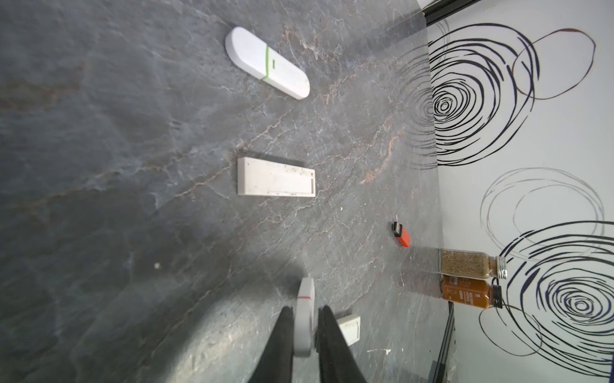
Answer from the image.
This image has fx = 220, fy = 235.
If the image were wrongly displayed as its mirror image, which way would one look from the red drive at pixel x=401, y=235 to find the white drives at pixel x=276, y=177, right or left?
A) right B) left
-> A
Looking from the camera, where would a wedge on the red drive at pixel x=401, y=235 stop it from drifting sideways into the white drives at pixel x=276, y=177, right or left?
A) right B) left
-> B
If the white drives at pixel x=276, y=177 were picked up and set down right beside the red drive at pixel x=401, y=235, would it have moved mostly away from the camera or toward the camera?
A) away from the camera B) toward the camera
-> A
